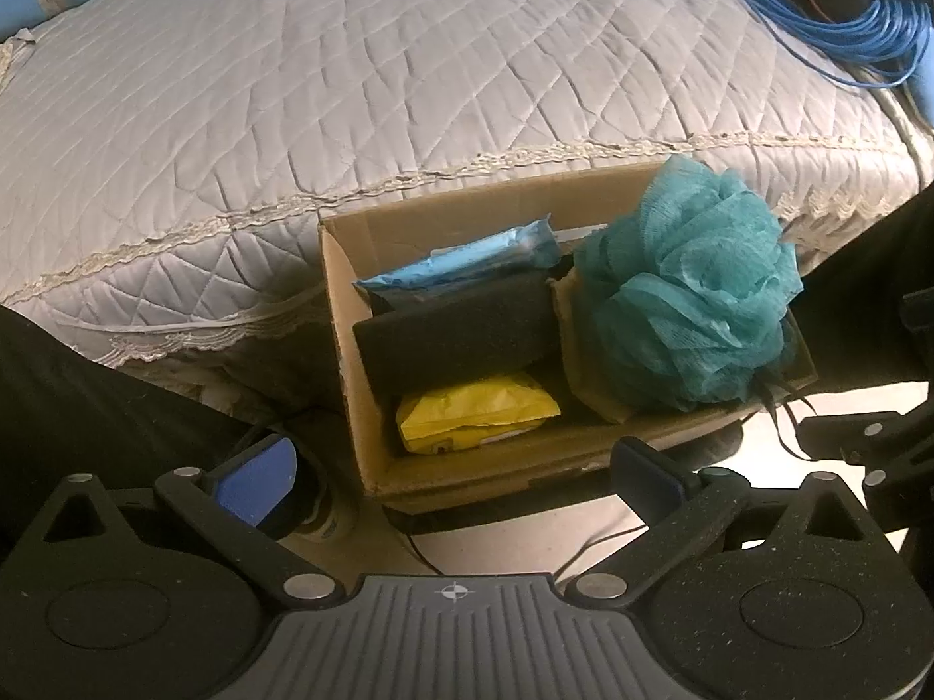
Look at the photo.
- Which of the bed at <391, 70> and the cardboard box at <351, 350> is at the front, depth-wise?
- The cardboard box.
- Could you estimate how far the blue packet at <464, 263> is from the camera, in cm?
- About 27.9 centimeters.
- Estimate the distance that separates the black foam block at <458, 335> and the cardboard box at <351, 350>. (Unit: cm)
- About 5.5 centimeters.
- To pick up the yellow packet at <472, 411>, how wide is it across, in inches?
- About 1.3 inches.
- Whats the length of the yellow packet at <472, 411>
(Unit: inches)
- About 3.3 inches.
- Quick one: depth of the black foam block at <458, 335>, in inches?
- About 9.9 inches.
